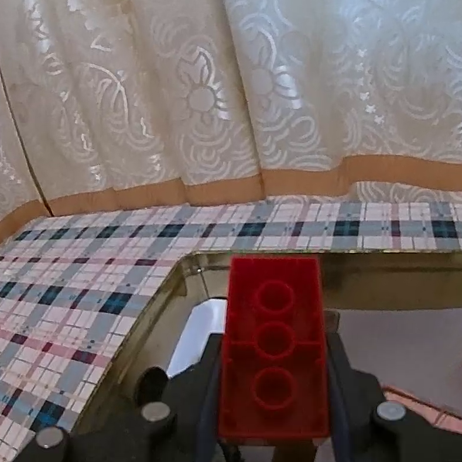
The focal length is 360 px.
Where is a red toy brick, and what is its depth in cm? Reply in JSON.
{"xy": [272, 322], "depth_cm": 10.9}
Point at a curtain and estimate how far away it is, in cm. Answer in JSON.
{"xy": [284, 30], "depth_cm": 24.6}
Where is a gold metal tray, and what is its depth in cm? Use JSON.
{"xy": [401, 264], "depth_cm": 19.1}
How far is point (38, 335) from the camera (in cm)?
24.1
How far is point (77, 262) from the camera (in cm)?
32.3
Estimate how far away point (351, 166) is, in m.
0.342
